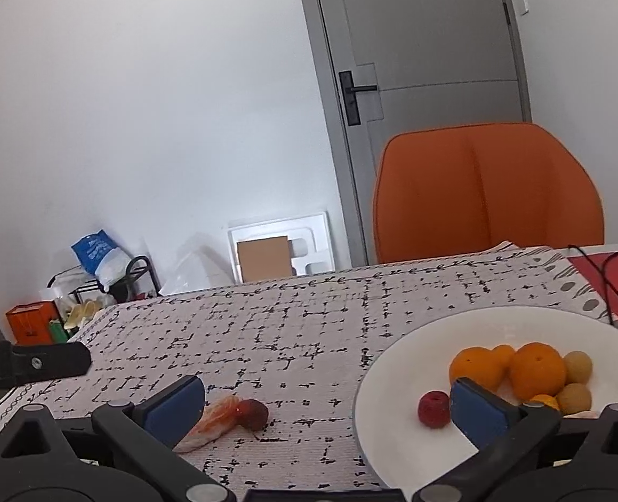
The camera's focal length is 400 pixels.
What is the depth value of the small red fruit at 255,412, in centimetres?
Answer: 26.6
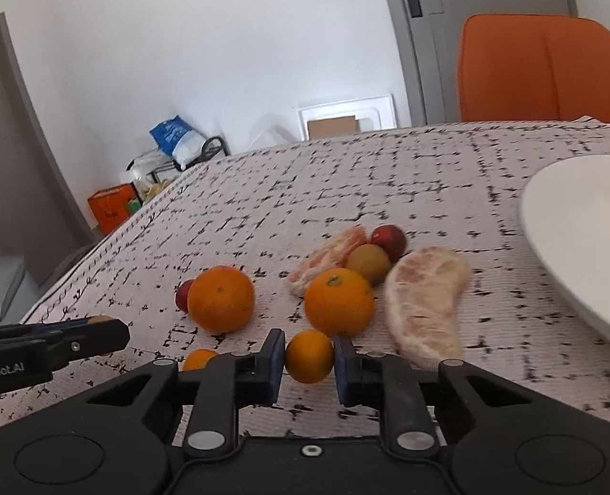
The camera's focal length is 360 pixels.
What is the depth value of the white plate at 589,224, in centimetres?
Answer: 18.7
